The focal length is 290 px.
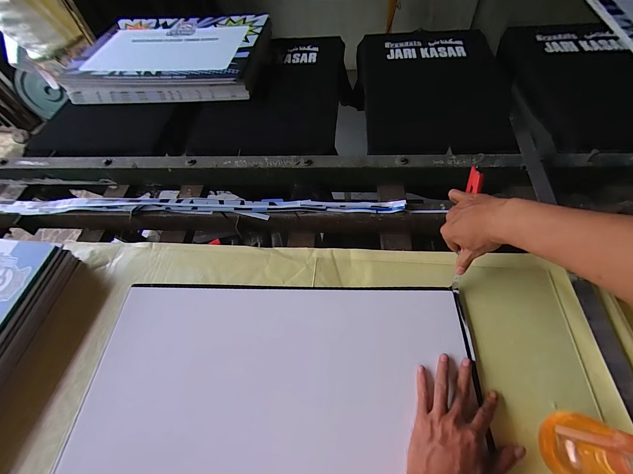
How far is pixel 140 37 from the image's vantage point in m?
0.992

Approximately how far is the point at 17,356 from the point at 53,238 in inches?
73.68

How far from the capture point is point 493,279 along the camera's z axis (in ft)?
1.658

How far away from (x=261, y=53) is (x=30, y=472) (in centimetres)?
109.8

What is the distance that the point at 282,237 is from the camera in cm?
57.7

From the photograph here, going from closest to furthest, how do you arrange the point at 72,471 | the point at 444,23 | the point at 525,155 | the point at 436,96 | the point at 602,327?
the point at 72,471, the point at 602,327, the point at 525,155, the point at 436,96, the point at 444,23

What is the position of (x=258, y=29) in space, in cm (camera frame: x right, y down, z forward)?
(-19.0, -68.5, 95.2)

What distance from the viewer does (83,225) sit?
2.100 feet

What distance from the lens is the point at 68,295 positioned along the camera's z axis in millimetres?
542

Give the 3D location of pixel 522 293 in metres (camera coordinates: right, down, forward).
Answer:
(0.355, 0.097, 0.488)

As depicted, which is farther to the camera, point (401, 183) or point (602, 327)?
point (401, 183)

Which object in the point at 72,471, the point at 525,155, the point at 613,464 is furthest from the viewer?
the point at 525,155

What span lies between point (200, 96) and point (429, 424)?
0.975m

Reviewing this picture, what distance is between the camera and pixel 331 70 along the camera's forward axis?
1.019 meters

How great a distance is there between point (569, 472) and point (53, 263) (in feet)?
2.710

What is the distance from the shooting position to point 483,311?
47.7 centimetres

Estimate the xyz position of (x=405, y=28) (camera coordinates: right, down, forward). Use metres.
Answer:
(0.630, -1.467, 2.020)

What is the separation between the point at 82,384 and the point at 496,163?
2.795ft

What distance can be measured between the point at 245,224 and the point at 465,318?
1.422 ft

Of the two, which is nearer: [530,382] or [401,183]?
[530,382]

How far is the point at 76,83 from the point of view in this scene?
2.911ft

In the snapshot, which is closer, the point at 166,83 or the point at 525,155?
the point at 525,155

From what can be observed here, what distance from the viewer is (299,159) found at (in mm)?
648
